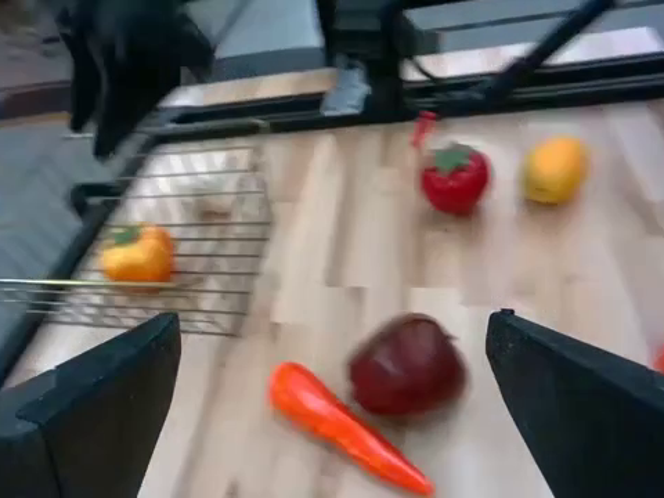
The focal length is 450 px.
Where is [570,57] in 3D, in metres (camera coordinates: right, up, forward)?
(0.329, 0.265, 0.647)

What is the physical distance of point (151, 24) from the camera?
25.5cm

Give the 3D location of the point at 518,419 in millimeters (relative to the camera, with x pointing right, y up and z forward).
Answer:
(39, -36, 97)

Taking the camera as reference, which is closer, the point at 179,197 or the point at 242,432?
the point at 242,432

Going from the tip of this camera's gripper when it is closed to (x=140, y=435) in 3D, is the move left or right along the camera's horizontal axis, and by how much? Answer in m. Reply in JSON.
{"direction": "left", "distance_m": 0.037}

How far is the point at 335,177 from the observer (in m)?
0.566

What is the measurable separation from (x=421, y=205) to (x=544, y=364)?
42.8 centimetres

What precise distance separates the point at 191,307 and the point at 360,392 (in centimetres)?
22.0

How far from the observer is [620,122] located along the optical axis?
0.545 m

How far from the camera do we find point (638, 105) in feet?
1.833

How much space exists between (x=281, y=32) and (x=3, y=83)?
246.3 centimetres

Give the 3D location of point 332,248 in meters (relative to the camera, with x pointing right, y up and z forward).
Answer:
(0.000, 0.001, 0.488)

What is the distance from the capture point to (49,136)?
8.920 ft

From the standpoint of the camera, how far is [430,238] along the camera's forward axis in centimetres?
47.3

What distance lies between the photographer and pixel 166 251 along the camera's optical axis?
467 mm

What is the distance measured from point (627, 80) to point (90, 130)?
60.2cm

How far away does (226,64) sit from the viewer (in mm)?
2846

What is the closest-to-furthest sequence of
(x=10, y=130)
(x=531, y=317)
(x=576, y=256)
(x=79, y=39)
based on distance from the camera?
(x=79, y=39), (x=531, y=317), (x=576, y=256), (x=10, y=130)

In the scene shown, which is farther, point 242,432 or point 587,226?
point 587,226

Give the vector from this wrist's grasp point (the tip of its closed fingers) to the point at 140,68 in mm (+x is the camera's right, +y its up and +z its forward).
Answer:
(-122, 134, 164)

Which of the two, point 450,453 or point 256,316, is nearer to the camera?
point 450,453

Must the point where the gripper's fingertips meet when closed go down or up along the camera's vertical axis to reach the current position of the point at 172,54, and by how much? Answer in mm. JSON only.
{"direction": "up", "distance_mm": 141}

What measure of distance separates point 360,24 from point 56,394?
1.823 ft

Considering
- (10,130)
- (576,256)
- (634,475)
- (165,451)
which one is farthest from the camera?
(10,130)

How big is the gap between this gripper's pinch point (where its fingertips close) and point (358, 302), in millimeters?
326

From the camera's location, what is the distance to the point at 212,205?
1.863 ft

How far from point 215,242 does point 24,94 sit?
373.6 centimetres
